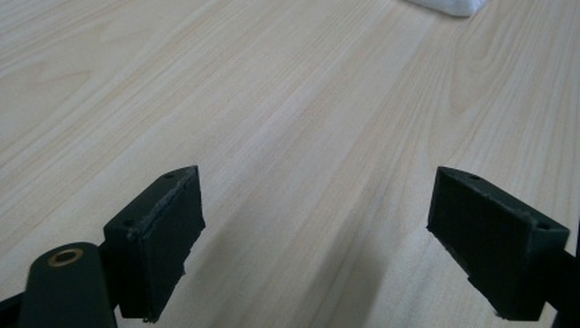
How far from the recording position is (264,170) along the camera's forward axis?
13.1 centimetres

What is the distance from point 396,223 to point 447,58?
0.119 metres

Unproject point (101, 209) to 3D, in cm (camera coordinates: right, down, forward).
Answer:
(-7.3, 1.8, 11.5)

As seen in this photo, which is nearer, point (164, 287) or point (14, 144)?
point (164, 287)

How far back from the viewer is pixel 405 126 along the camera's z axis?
151 mm

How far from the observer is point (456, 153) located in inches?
5.74

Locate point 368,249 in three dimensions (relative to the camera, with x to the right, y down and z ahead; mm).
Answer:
(32, 34, 118)

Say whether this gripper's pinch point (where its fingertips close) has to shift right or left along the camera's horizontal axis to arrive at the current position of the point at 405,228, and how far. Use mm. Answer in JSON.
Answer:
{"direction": "right", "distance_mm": 38}

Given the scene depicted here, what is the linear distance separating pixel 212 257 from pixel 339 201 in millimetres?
56

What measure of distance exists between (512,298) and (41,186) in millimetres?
159

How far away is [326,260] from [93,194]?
0.315 feet

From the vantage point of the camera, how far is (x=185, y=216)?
0.080 metres

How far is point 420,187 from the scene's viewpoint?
134 mm

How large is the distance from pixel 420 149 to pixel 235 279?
104 millimetres

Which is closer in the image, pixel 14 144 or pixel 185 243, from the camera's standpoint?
pixel 185 243

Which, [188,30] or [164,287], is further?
[188,30]

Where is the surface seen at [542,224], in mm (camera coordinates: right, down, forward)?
(54, 13, 62)

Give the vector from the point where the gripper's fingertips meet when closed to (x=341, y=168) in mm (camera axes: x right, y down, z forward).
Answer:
(13, -4, 23)

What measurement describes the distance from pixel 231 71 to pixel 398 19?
119mm

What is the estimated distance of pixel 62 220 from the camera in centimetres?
11.2

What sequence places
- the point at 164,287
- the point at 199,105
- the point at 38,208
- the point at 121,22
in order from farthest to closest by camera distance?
1. the point at 121,22
2. the point at 199,105
3. the point at 38,208
4. the point at 164,287

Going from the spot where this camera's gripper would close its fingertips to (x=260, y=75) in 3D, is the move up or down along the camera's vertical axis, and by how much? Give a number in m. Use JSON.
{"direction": "up", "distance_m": 0.053}

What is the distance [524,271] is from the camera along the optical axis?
0.209 ft

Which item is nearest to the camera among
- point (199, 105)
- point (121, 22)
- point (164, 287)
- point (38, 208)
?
point (164, 287)

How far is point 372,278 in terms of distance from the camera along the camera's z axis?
11.3 centimetres

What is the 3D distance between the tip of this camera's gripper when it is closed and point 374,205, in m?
0.032

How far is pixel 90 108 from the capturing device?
13.7cm
